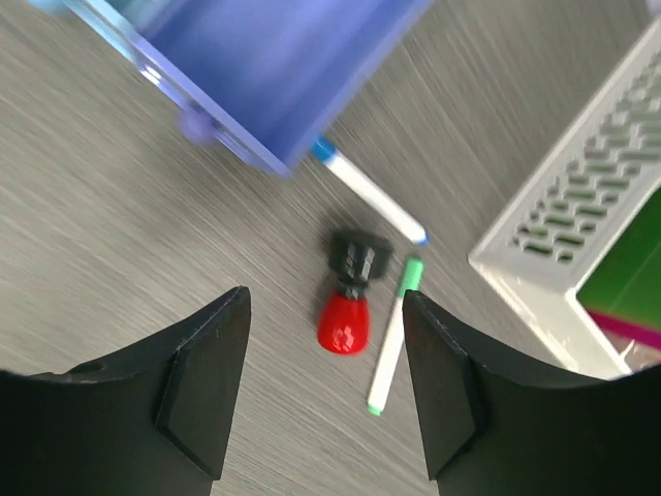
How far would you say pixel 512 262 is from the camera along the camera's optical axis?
0.281m

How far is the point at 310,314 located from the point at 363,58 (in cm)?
16.3

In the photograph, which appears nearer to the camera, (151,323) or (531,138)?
(151,323)

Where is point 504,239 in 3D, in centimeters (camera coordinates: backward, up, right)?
(-30.1, 0.6, 12.9)

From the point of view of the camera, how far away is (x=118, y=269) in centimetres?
22.4

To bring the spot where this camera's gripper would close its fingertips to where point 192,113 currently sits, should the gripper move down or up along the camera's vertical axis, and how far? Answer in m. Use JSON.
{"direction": "up", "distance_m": 0.078}

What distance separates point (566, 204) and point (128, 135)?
0.281 m

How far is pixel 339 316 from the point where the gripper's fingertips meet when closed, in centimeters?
10.9

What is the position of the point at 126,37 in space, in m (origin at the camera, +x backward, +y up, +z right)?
(-0.138, 0.072, -0.071)

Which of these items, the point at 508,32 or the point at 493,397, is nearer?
the point at 493,397

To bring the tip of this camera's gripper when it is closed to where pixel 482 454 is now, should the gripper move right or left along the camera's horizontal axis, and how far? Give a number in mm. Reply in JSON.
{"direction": "right", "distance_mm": 30}

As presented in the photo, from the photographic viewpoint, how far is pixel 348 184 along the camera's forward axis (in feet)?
0.849

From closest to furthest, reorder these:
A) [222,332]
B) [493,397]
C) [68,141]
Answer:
[493,397]
[222,332]
[68,141]

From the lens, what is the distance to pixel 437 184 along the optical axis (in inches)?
11.38

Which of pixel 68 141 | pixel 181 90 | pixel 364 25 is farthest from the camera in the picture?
pixel 364 25

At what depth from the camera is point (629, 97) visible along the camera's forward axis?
297 mm

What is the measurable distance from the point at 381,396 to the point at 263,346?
10.0 centimetres

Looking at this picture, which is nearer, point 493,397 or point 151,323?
point 493,397

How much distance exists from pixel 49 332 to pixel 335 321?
16.1 cm

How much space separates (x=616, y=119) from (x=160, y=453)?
1.153ft

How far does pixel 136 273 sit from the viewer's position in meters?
0.229

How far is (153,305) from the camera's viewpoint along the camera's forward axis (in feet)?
0.775

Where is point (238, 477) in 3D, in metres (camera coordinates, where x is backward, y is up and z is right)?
(-0.286, -0.164, -0.067)

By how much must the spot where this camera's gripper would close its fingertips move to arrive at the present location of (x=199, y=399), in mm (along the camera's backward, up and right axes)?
(55, -17, -28)

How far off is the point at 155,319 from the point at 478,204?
0.239 metres

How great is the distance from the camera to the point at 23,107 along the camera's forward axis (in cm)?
19.2

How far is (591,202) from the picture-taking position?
266 mm
